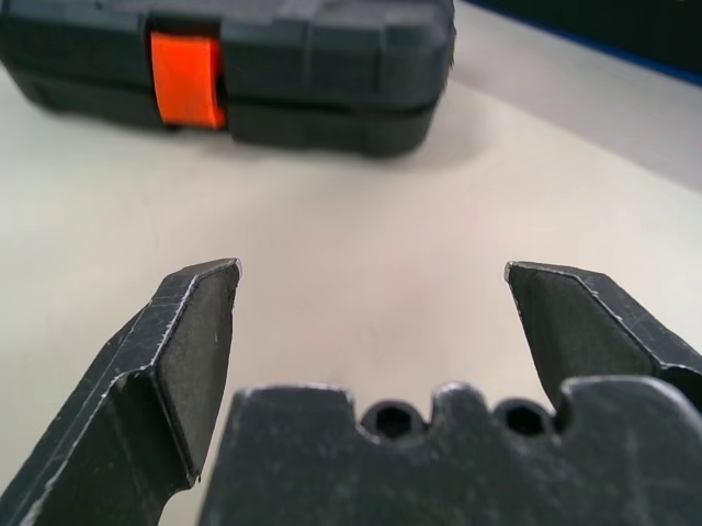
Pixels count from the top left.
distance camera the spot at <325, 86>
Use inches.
I'd say 7.8 inches.
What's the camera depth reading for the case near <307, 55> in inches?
Depth: 7.5 inches.
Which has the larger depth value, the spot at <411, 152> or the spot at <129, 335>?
The spot at <411, 152> is the more distant one.
